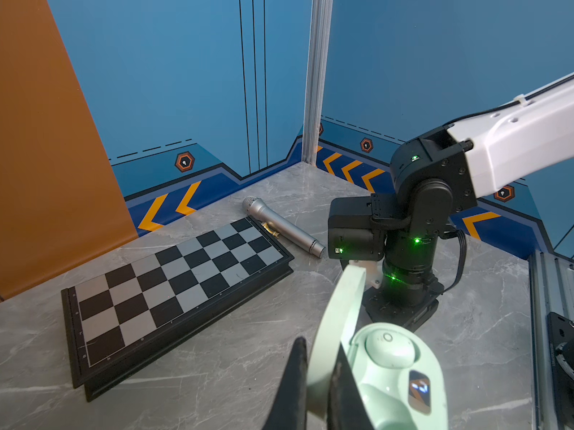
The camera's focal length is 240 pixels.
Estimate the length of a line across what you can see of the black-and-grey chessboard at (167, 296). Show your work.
True size ≈ 15.5 cm
Endpoints: (143, 258), (192, 335)
Apparent size = √((192 − 143)² + (335 − 258)²) = 91 px
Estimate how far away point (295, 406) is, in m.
0.06
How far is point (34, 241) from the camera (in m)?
0.40
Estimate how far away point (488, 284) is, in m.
0.52
